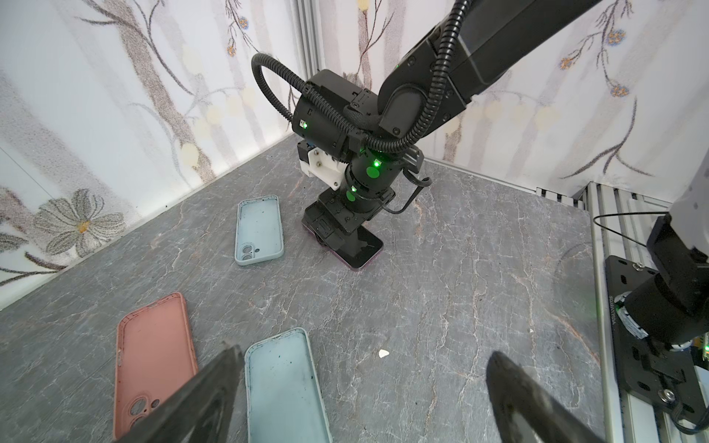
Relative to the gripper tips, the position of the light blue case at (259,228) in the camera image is higher.
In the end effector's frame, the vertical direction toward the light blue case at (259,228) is down.
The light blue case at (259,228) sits 15.6 inches from the gripper's fingertips.
